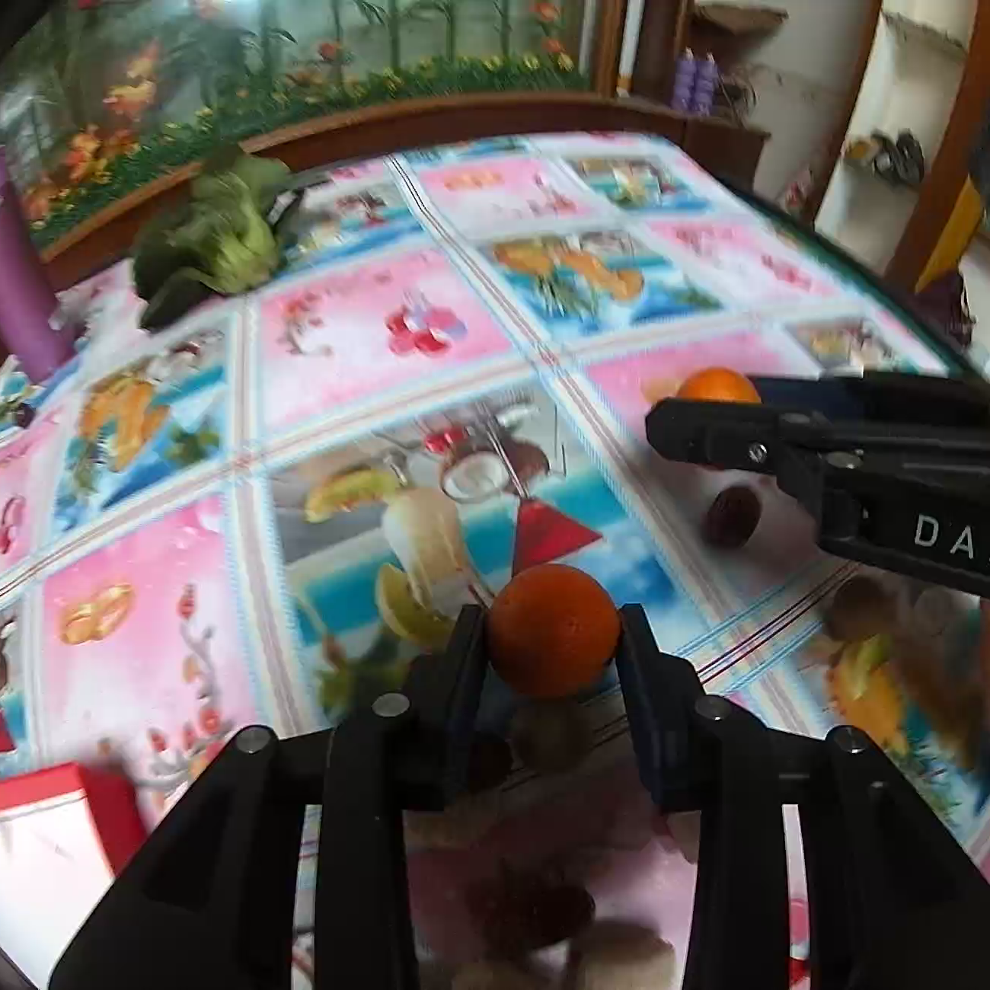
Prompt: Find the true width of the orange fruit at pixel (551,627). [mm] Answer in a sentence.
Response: The breadth of the orange fruit at pixel (551,627) is about 31 mm.

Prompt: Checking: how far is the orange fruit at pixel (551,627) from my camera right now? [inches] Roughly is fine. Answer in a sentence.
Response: Seen from the camera, the orange fruit at pixel (551,627) lies at a depth of 4 in.

